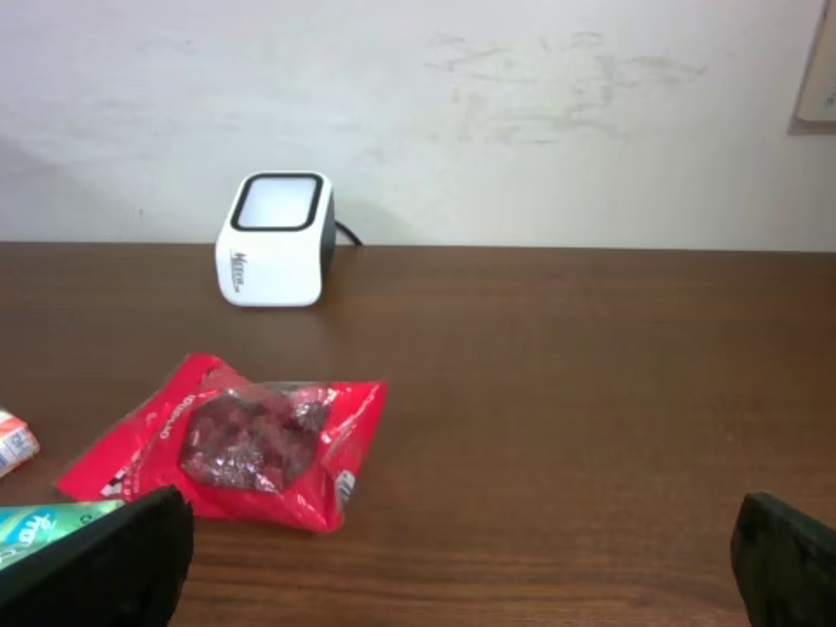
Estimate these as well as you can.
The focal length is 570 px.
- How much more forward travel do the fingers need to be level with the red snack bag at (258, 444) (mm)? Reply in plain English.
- The axial distance from the jaws to the red snack bag at (258, 444) is 162 mm.
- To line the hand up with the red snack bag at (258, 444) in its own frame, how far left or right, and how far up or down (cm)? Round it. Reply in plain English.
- Aligning the claw with the red snack bag at (258, 444) in the gripper's own frame takes 10 cm left and 11 cm down.
